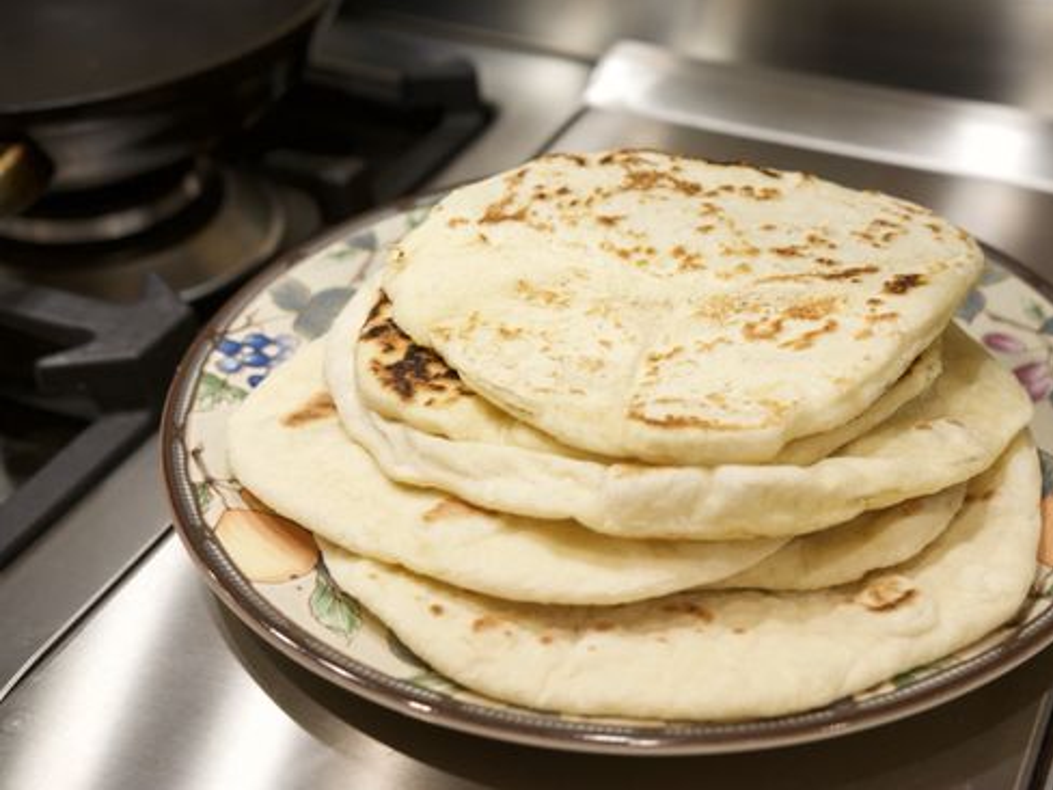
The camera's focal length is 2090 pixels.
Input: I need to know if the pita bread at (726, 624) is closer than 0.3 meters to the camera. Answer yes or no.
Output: No.
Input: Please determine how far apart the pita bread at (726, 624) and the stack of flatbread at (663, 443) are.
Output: 0.054 meters.
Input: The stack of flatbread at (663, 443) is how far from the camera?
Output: 0.538 meters.
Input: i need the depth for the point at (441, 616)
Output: 0.551 meters.
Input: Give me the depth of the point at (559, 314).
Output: 0.594 meters.
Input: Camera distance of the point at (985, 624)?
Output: 0.552 meters.
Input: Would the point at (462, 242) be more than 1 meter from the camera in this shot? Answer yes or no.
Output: No.
